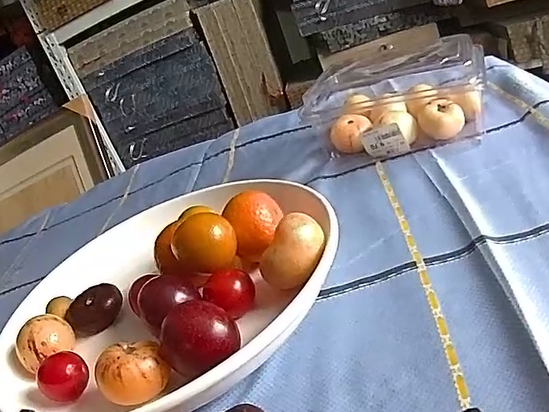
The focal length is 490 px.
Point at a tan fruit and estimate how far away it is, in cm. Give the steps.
Position in the image: (293, 256)
Edges: (275, 287), (312, 218)
Apparent span = sqrt((312 - 275)**2 + (287 - 218)**2) = 78 px
Real span ~ 4.4 cm
Distance from the camera = focal length * real span / apparent span = 490 * 4.4 / 78 = 27.6 cm
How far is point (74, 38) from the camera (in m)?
1.29
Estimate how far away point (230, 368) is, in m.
0.21
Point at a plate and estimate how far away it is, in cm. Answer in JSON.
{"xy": [117, 256], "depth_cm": 41.3}
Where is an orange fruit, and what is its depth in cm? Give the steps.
Position in the image: (205, 246)
Edges: (172, 242), (236, 242)
Apparent span = 236 - 172 = 64 px
Real span ~ 4.0 cm
Distance from the camera = focal length * real span / apparent span = 490 * 4.0 / 64 = 30.6 cm
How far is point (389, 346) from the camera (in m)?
0.24
